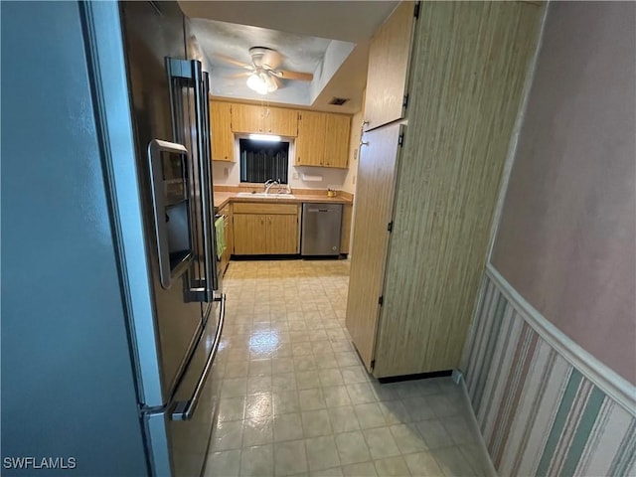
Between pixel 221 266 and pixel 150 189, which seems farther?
pixel 221 266

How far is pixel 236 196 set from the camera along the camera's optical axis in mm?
3949

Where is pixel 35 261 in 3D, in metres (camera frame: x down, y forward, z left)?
(0.06, 0.65, 0.67)

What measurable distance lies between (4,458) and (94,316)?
47cm

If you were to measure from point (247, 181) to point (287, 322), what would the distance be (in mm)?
2728

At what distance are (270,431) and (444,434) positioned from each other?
0.97 meters

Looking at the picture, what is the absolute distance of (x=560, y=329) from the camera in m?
1.05

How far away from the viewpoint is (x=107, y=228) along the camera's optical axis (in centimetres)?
66

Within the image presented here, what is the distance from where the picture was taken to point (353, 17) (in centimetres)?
165

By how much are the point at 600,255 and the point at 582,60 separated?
2.51 ft

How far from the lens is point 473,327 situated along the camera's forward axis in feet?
5.86

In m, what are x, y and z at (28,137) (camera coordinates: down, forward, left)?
(-0.22, 0.60, 0.63)

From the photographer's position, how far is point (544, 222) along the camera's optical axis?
119cm

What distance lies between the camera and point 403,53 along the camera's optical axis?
4.61ft

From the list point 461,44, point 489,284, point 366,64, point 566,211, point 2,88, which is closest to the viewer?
point 2,88

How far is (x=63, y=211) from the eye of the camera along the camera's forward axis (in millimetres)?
642

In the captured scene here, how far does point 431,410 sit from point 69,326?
1856 millimetres

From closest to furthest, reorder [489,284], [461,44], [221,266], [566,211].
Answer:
1. [566,211]
2. [461,44]
3. [489,284]
4. [221,266]

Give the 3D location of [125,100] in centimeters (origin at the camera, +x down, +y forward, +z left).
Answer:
(-31, 61, 43)

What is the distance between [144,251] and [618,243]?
4.62 ft

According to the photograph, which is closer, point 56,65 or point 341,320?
point 56,65

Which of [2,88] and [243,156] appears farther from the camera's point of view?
[243,156]

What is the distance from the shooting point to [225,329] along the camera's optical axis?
7.93 ft
